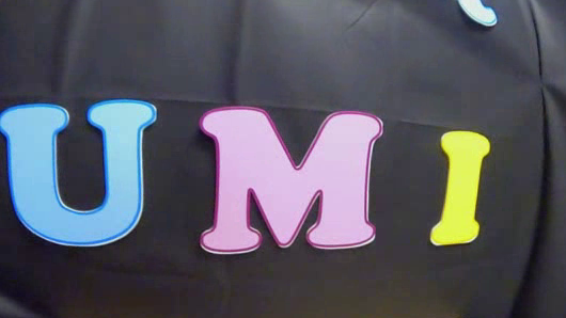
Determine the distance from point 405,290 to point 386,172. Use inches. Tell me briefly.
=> ~13.3 inches
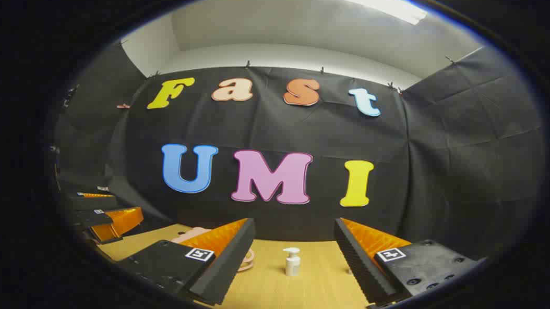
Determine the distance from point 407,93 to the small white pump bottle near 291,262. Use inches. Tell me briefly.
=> ~52.9 inches
